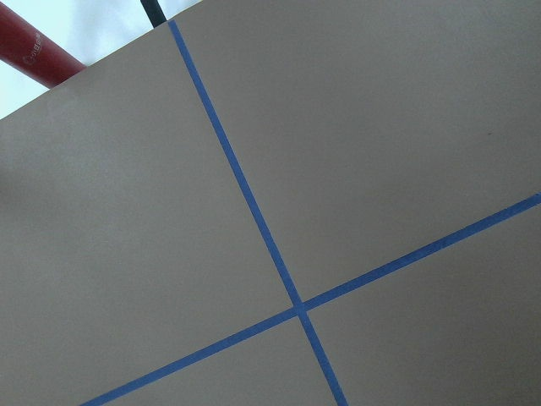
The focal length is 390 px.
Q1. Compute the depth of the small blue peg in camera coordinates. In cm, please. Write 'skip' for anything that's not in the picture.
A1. skip

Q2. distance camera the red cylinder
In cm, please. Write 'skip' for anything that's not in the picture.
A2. 54.2 centimetres from the camera.

